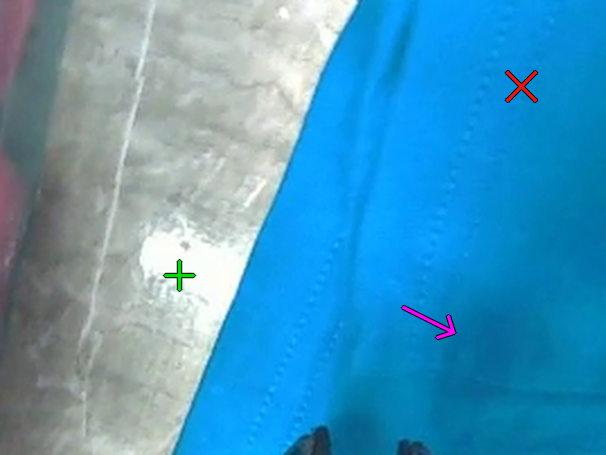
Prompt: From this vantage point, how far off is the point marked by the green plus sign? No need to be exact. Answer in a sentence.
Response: In camera coordinates, the point marked by the green plus sign has a depth of 17 centimeters.

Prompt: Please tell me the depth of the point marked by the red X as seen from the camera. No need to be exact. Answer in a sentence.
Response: By my estimate, the point marked by the red X is 15 centimeters from the camera.

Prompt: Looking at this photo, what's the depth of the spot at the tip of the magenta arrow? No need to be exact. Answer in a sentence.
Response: By my estimate, the spot at the tip of the magenta arrow is 15 centimeters from the camera.

